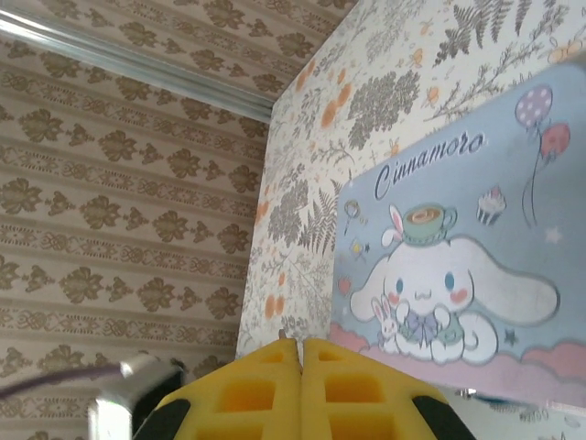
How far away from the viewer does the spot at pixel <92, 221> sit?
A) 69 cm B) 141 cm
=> A
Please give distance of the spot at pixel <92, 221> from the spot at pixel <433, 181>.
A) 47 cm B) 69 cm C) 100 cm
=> B
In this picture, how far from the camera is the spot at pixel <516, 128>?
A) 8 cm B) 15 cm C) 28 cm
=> B
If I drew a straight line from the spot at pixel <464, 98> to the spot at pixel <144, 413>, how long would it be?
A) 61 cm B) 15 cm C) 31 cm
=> C
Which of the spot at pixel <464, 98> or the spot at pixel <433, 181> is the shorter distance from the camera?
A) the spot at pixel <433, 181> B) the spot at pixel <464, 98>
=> A
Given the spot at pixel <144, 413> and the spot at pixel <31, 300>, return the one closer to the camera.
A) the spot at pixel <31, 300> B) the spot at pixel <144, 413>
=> B
